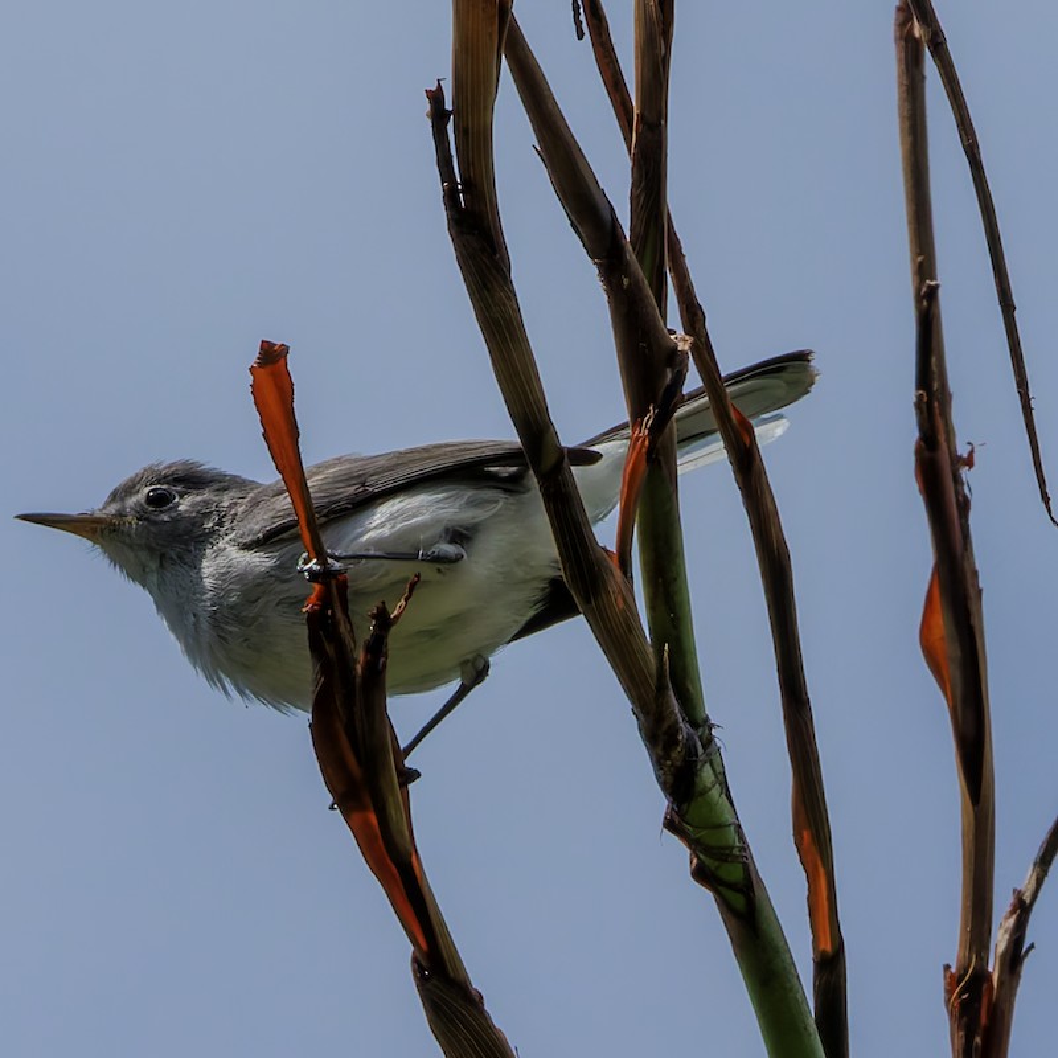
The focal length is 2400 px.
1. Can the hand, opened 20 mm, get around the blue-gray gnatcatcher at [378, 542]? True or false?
False
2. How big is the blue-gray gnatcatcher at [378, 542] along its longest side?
107 mm
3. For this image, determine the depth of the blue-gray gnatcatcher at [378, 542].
315 mm
